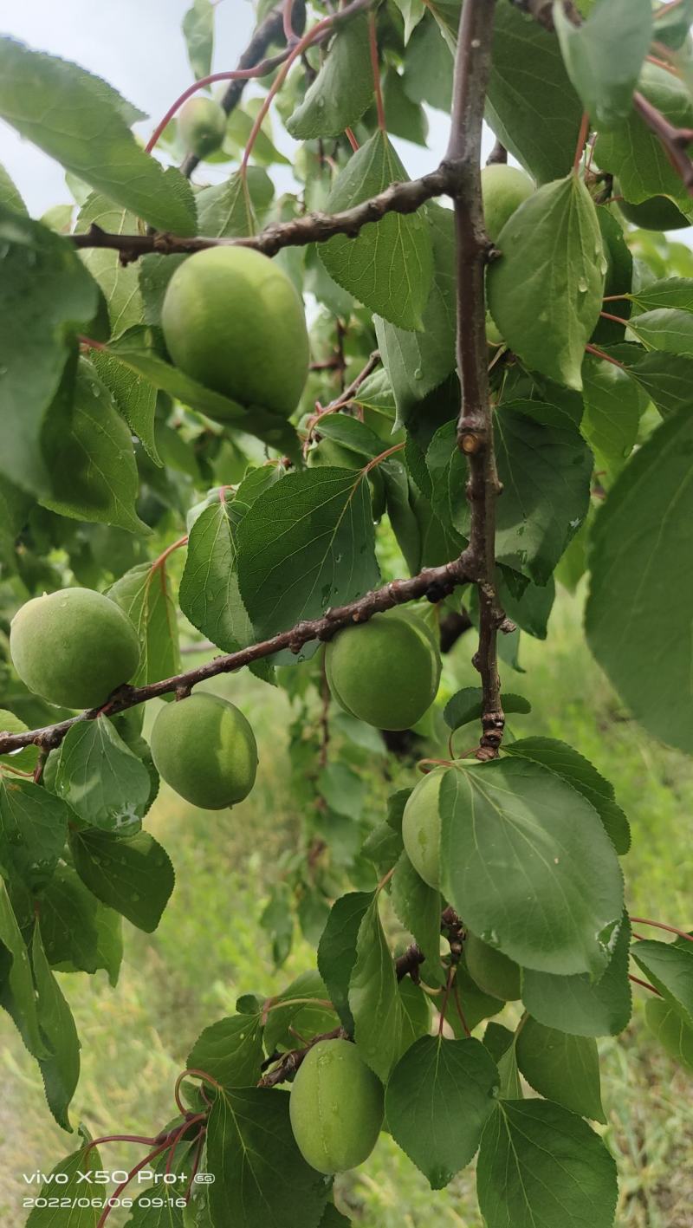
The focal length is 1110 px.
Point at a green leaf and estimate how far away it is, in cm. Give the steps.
Position in the image: (528, 865)
Endpoints: (465, 766), (598, 972)
Size in pixels = sqrt((598 - 465)**2 + (972 - 766)**2) = 245 px
Physical size ~ 6.2 cm
Depth = focal length * physical size / size in pixels = 1110 * 6.2 / 245 = 28.1 cm
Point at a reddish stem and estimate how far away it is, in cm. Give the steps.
Position in the image: (281, 81)
Endpoints: (241, 172), (330, 14)
Size in pixels = sqrt((330 - 241)**2 + (172 - 14)**2) = 181 px
Physical size ~ 5.4 cm
Depth = focal length * physical size / size in pixels = 1110 * 5.4 / 181 = 33.1 cm
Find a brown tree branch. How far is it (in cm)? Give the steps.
Position in the image: (282, 232)
Endpoints: (76, 247), (451, 188)
Size in pixels = sqrt((451 - 76)**2 + (247 - 188)**2) = 380 px
Physical size ~ 8.8 cm
Depth = focal length * physical size / size in pixels = 1110 * 8.8 / 380 = 25.7 cm
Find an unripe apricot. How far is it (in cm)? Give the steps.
Position in the image: (238, 327)
Endpoints: (191, 256), (294, 409)
Size in pixels = sqrt((294 - 191)**2 + (409 - 256)**2) = 184 px
Physical size ~ 3.9 cm
Depth = focal length * physical size / size in pixels = 1110 * 3.9 / 184 = 23.5 cm
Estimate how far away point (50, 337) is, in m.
0.224
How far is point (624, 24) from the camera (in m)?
0.221
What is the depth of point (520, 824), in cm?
29.0
